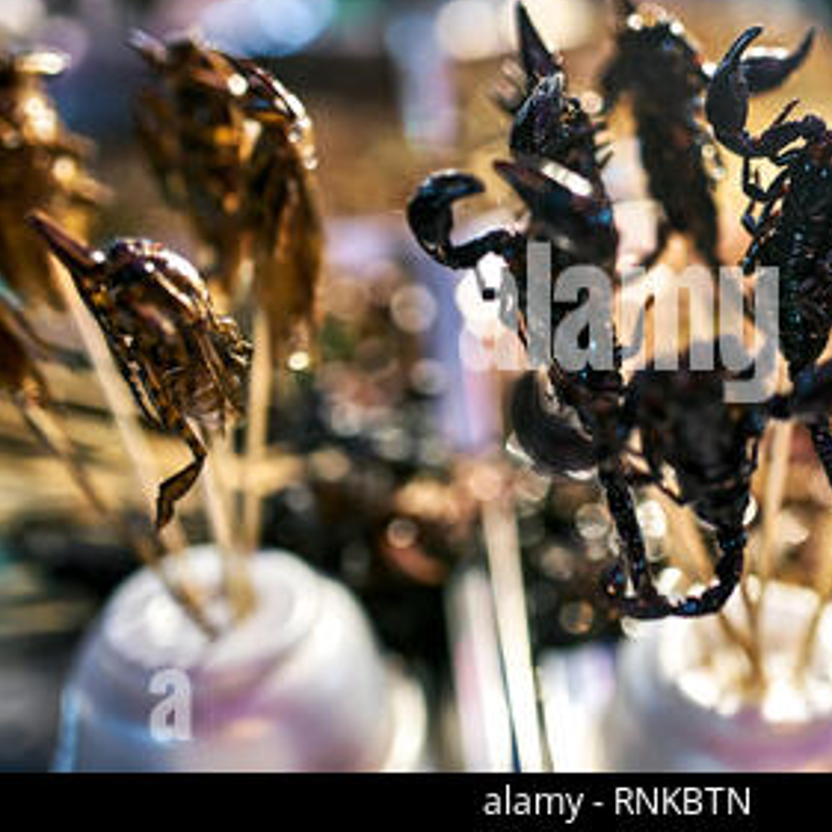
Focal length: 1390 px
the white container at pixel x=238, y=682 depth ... 34.0 cm
